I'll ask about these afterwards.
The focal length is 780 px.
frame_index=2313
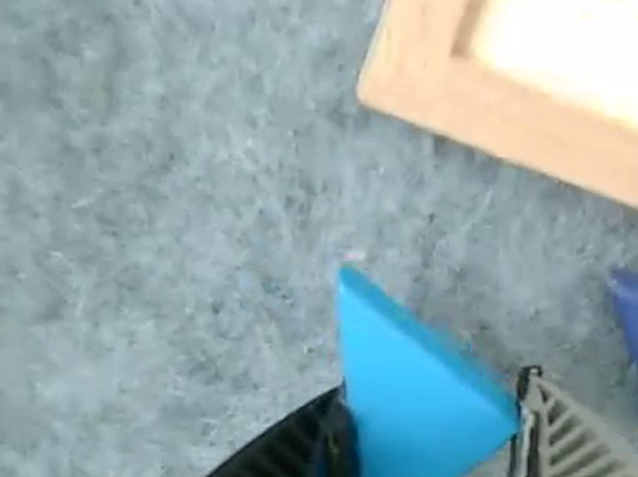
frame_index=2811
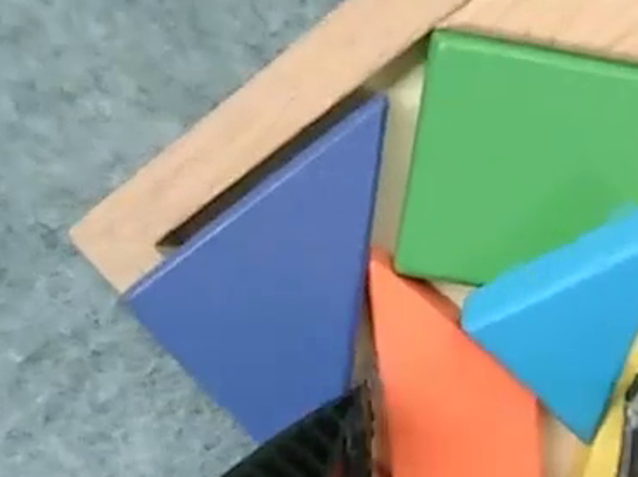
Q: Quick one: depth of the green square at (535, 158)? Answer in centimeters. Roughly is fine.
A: 11 centimetres.
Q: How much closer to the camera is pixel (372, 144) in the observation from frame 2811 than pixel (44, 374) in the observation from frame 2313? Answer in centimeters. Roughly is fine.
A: 3 centimetres.
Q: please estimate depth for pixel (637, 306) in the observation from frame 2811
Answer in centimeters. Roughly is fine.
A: 10 centimetres.
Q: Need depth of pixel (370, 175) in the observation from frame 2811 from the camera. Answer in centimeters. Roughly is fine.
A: 11 centimetres.
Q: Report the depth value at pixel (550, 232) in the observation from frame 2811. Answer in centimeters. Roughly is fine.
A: 11 centimetres.
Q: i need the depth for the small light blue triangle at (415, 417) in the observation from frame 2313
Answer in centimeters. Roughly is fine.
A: 11 centimetres.
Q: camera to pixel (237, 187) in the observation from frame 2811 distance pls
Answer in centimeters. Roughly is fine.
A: 12 centimetres.
